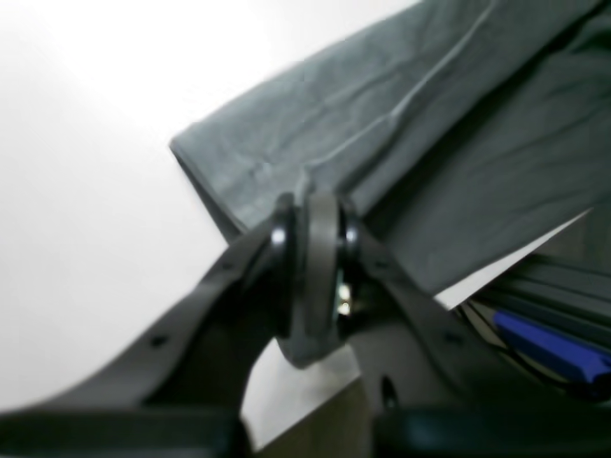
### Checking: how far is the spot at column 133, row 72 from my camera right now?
19.5 cm

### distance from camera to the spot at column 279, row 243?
9.6 cm

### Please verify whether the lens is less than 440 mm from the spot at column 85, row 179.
yes

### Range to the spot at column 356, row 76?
21.1 cm

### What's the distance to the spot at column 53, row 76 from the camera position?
18.8 cm

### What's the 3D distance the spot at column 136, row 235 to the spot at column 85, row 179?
4.1 cm

